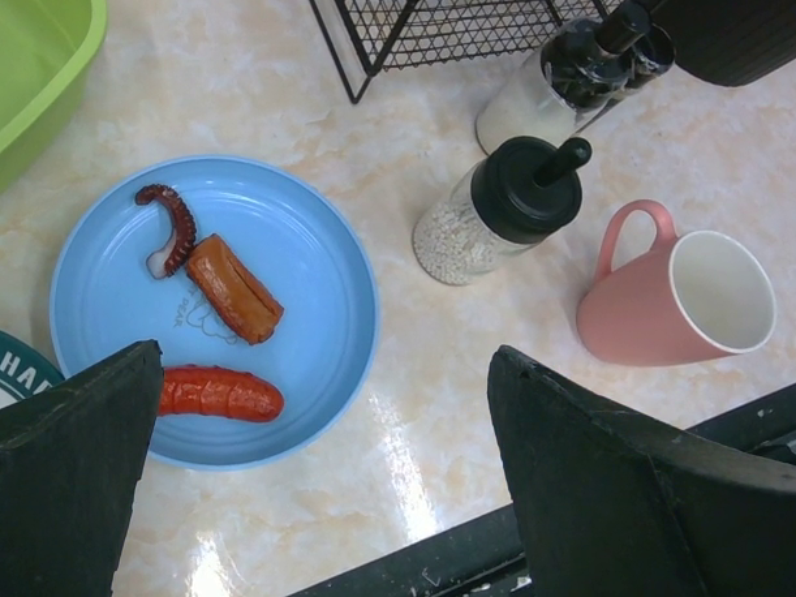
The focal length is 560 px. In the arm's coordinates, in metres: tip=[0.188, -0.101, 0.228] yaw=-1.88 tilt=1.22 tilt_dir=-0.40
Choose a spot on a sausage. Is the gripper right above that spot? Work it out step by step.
Sausage: pixel (219, 391)
Going straight down, the gripper lands at: (235, 430)
Error right in the image ≈ -0.012 m
Error up in the image ≈ 0.020 m
Image right, in the arm's axes = (cos(yaw), sin(yaw)) = (cos(-1.88), sin(-1.88)) = (-0.304, -0.953)
Image up, in the arm's axes = (-sin(yaw), cos(yaw)) = (0.953, -0.304)
Move = error right · image right + error up · image up = -0.012 · (-0.304, -0.953) + 0.020 · (0.953, -0.304) = (0.023, 0.005) m
Target = tip + move = (0.188, -0.101) + (0.023, 0.005) = (0.211, -0.096) m
Length of the move = √(0.023² + 0.005²) = 0.024 m
Lined up (within 0.02 m)? 0.024 ≥ 0.02, so no
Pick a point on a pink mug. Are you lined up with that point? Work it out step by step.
Pink mug: pixel (680, 309)
Going straight down, the gripper lands at: (235, 430)
Error right in the image ≈ 0.254 m
Error up in the image ≈ 0.069 m
Image right, in the arm's axes = (cos(yaw), sin(yaw)) = (cos(-1.88), sin(-1.88)) = (-0.304, -0.953)
Image up, in the arm's axes = (-sin(yaw), cos(yaw)) = (0.953, -0.304)
Move = error right · image right + error up · image up = 0.254 · (-0.304, -0.953) + 0.069 · (0.953, -0.304) = (-0.011, -0.263) m
Target = tip + move = (0.188, -0.101) + (-0.011, -0.263) = (0.177, -0.364) m
Length of the move = √((-0.011)² + (-0.263)²) = 0.263 m
Lined up (within 0.02 m)? 0.263 ≥ 0.02, so no
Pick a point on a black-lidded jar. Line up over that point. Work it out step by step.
Black-lidded jar: pixel (515, 201)
Going straight down, the gripper lands at: (235, 430)
Error right in the image ≈ 0.142 m
Error up in the image ≈ 0.121 m
Image right, in the arm's axes = (cos(yaw), sin(yaw)) = (cos(-1.88), sin(-1.88)) = (-0.304, -0.953)
Image up, in the arm's axes = (-sin(yaw), cos(yaw)) = (0.953, -0.304)
Move = error right · image right + error up · image up = 0.142 · (-0.304, -0.953) + 0.121 · (0.953, -0.304) = (0.072, -0.172) m
Target = tip + move = (0.188, -0.101) + (0.072, -0.172) = (0.260, -0.273) m
Length of the move = √(0.072² + (-0.172)²) = 0.186 m
Lined up before the move (within 0.02 m)? 0.186 ≥ 0.02, so no
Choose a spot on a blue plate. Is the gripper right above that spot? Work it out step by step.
Blue plate: pixel (116, 306)
Going straight down, the gripper lands at: (235, 430)
Error right in the image ≈ -0.077 m
Error up in the image ≈ 0.073 m
Image right, in the arm's axes = (cos(yaw), sin(yaw)) = (cos(-1.88), sin(-1.88)) = (-0.304, -0.953)
Image up, in the arm's axes = (-sin(yaw), cos(yaw)) = (0.953, -0.304)
Move = error right · image right + error up · image up = -0.077 · (-0.304, -0.953) + 0.073 · (0.953, -0.304) = (0.093, 0.051) m
Target = tip + move = (0.188, -0.101) + (0.093, 0.051) = (0.281, -0.050) m
Length of the move = √(0.093² + 0.051²) = 0.106 m
Lined up (within 0.02 m)? 0.106 ≥ 0.02, so no
